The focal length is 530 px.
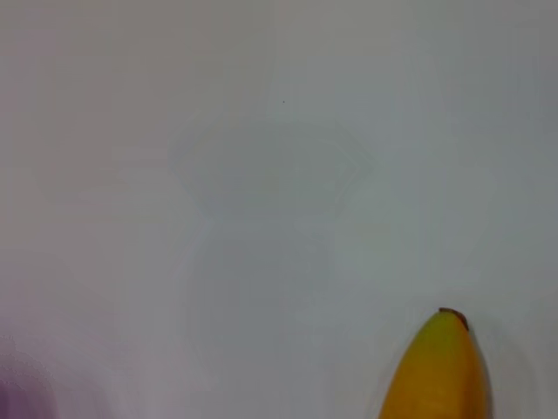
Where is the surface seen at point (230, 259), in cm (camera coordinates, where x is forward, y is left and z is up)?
(28.5, 2.9, -2.7)

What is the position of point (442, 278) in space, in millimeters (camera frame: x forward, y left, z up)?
(239, -71, -30)

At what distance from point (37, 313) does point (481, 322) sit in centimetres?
25.2

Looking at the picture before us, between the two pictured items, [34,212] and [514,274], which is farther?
[34,212]

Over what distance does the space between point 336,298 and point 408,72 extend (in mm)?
132

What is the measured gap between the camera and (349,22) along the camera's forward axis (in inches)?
12.83

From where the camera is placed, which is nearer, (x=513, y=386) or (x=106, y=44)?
(x=513, y=386)

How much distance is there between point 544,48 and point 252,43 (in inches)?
6.91

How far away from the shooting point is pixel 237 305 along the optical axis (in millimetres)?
272

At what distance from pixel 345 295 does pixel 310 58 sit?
0.153 metres

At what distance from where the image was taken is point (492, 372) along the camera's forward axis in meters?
0.216

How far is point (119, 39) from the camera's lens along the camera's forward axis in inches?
16.16

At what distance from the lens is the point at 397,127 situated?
28.1 centimetres

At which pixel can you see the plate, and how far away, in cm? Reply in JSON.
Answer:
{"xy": [13, 384], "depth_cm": 30.5}

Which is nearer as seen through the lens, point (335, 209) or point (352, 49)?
point (335, 209)

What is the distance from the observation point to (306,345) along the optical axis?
250 millimetres

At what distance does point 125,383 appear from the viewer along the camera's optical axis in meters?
0.277

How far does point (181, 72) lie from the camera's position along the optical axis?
368 millimetres
